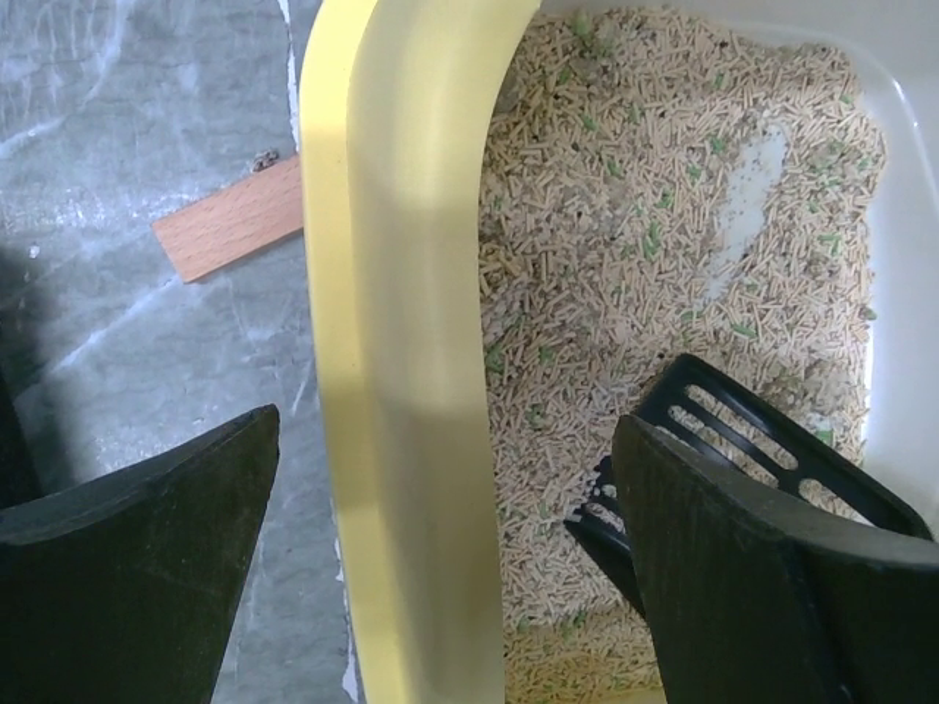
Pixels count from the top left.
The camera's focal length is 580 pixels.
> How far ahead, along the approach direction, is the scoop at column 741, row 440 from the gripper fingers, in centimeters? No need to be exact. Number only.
5
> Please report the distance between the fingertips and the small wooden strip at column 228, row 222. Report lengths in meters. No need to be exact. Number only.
0.13
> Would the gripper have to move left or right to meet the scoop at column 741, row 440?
right
